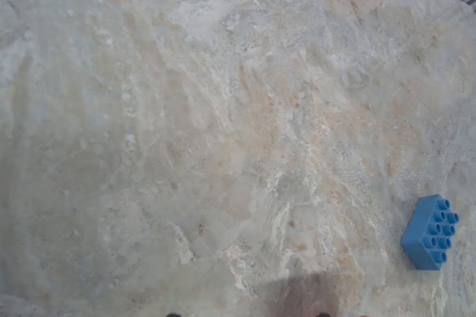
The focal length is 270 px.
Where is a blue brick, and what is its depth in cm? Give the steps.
Pixel: (426, 241)
Endpoints: (417, 268), (442, 198)
Span in pixels = sqrt((442 - 417)**2 + (268 - 198)**2) = 74 px
Real span ~ 6.8 cm
Distance from the camera = focal length * real span / span in pixels = 270 * 6.8 / 74 = 24.8 cm
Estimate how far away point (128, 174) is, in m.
0.15
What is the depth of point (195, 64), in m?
0.20
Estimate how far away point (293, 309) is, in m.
0.18
